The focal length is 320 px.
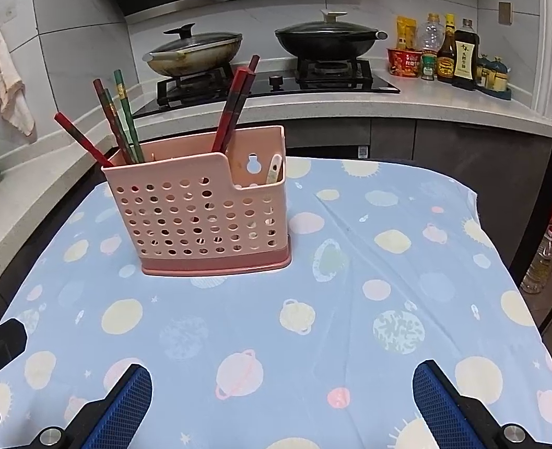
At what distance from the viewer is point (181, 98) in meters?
0.912

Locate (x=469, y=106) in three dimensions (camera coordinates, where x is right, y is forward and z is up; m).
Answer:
(0.506, 0.717, 0.336)

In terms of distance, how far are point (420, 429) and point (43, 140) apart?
3.417ft

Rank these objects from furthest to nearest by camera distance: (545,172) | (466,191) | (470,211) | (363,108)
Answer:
1. (545,172)
2. (363,108)
3. (466,191)
4. (470,211)

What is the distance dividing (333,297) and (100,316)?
0.260 m

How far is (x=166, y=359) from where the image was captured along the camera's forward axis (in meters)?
0.269

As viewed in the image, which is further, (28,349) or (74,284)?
(74,284)

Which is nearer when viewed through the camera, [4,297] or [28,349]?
[28,349]

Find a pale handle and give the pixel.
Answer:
[275, 169]

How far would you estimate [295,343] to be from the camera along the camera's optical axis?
0.902 feet

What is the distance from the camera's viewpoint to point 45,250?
44.7 centimetres

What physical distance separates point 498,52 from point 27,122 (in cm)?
161.2

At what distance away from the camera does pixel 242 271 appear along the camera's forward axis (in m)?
0.357

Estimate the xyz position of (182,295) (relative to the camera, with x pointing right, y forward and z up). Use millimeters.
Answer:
(-102, 337, -75)

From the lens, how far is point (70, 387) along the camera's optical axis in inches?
9.58

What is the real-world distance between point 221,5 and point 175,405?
4.301 ft

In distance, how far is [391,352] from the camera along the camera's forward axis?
0.841 feet

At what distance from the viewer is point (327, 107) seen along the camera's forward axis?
0.726m
